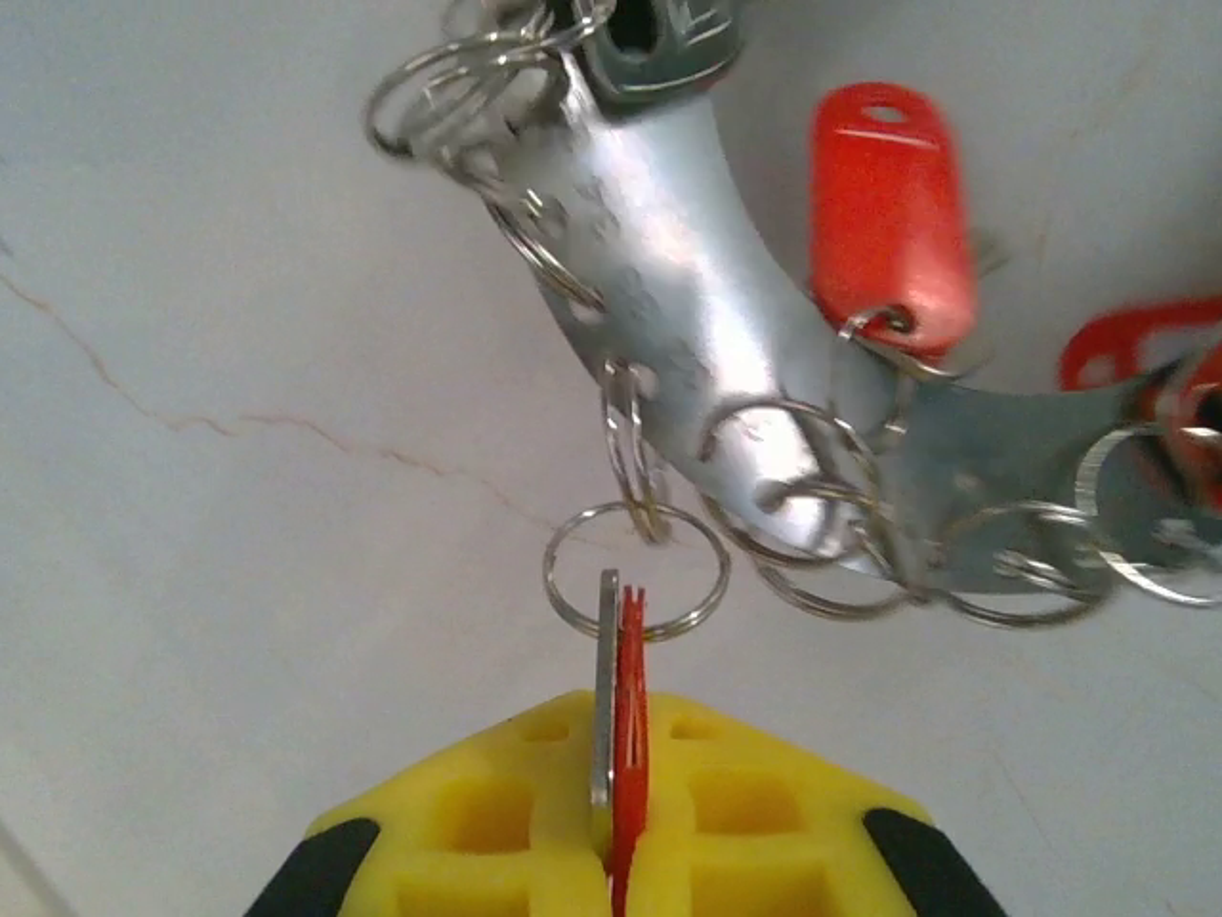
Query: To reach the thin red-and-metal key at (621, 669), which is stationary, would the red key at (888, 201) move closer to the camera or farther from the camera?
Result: closer
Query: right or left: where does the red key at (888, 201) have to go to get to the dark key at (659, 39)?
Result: left
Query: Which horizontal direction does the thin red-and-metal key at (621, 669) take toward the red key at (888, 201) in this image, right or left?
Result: right
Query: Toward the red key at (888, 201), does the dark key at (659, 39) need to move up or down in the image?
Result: down
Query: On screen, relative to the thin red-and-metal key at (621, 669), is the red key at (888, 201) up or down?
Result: up
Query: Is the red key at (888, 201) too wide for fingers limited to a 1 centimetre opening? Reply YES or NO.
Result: YES.
